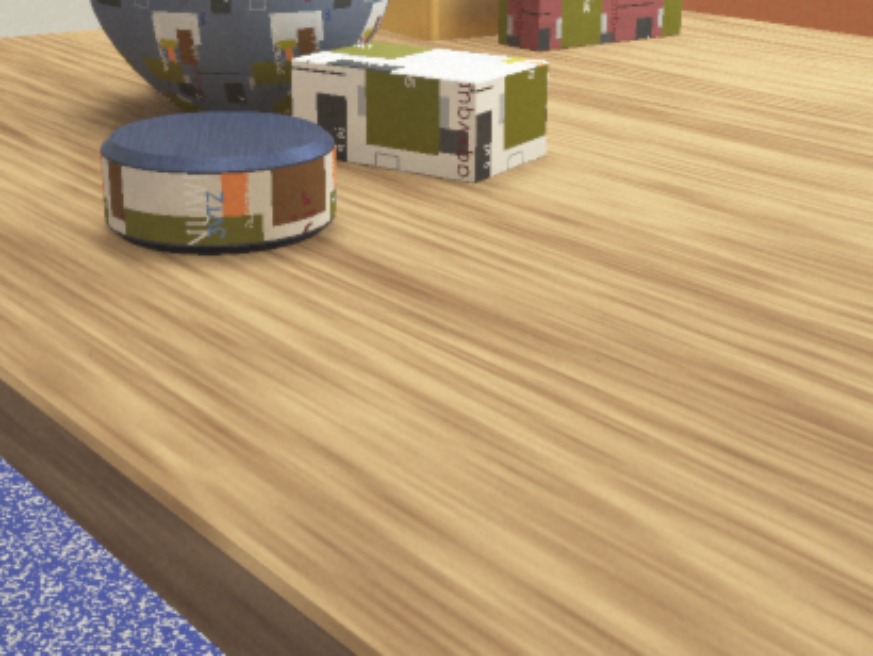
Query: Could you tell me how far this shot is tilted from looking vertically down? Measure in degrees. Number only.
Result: 69
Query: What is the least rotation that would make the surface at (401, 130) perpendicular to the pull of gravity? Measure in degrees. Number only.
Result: 90
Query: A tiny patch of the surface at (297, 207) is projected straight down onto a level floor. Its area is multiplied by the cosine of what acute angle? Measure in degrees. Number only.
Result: 90
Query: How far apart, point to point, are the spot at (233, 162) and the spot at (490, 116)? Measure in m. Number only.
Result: 0.144
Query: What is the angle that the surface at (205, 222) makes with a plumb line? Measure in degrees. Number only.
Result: 0
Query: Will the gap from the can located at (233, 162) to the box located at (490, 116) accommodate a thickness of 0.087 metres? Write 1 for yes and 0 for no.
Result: 0
